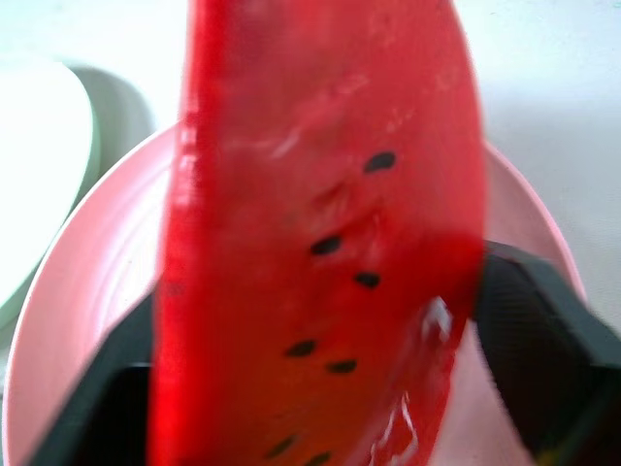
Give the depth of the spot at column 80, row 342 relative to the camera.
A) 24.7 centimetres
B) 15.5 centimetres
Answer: B) 15.5 centimetres
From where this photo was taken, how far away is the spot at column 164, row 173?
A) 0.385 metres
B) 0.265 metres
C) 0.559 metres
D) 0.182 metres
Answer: D) 0.182 metres
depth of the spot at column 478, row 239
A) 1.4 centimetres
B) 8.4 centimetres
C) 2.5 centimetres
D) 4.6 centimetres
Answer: B) 8.4 centimetres
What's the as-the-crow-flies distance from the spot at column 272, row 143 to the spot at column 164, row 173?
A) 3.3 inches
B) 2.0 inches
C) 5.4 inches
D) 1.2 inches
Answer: C) 5.4 inches
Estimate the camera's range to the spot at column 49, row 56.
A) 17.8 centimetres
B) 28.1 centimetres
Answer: B) 28.1 centimetres
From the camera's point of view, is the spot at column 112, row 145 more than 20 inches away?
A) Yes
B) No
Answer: B) No
